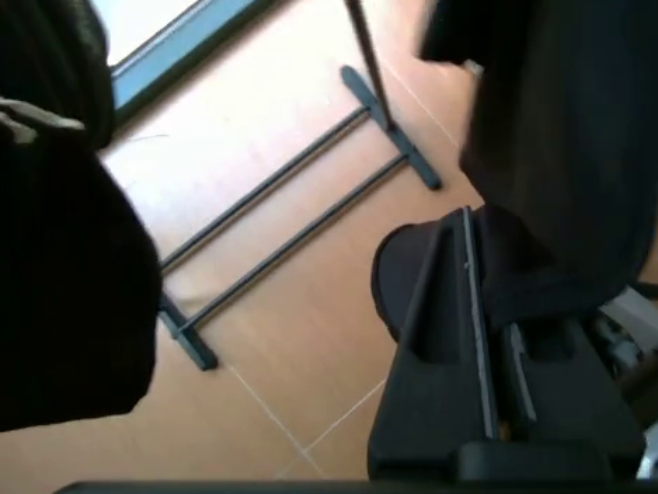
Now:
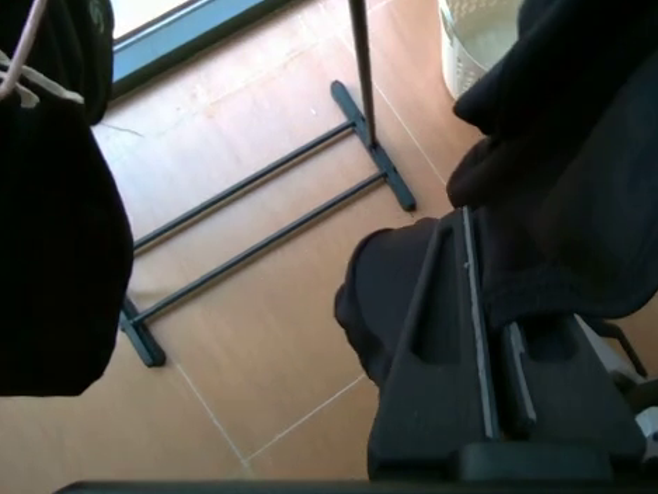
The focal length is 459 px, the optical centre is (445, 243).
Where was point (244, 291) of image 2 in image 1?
[283, 288]
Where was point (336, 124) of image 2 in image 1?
[350, 110]
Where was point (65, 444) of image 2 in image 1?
[140, 447]
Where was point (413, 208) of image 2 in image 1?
[438, 187]
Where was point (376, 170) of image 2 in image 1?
[397, 153]
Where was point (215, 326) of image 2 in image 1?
[260, 325]
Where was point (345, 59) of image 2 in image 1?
[349, 41]
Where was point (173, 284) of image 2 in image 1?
[214, 289]
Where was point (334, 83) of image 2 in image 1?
[343, 68]
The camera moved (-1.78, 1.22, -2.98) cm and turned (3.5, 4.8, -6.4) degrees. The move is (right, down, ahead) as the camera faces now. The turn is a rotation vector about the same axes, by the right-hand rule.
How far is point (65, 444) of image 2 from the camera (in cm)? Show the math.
In image 1: (140, 447)
Lens distortion: too large to triangulate
Depth ≈ 109.1 cm
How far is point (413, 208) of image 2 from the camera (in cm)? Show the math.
In image 1: (438, 187)
Lens distortion: small
Corrected for the turn = (438, 187) rotated by (-3.5, -4.8, 6.4) degrees = (404, 212)
Parallax in x = 404 - 413 = -9 px, too small to triangulate
Depth ≈ 127.5 cm
